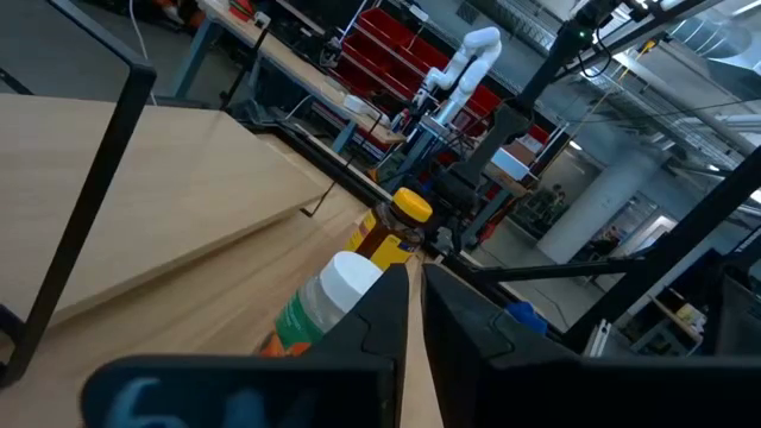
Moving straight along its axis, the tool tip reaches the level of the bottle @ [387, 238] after 30 cm.
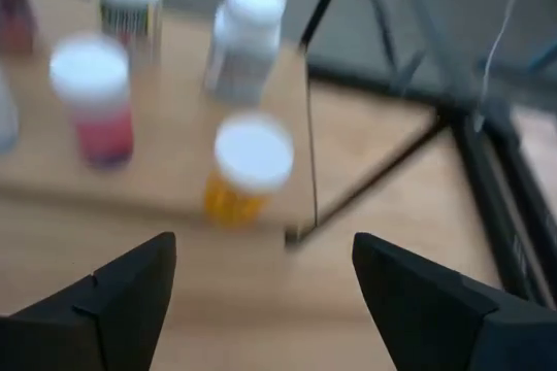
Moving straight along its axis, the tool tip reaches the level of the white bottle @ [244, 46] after 16 cm.
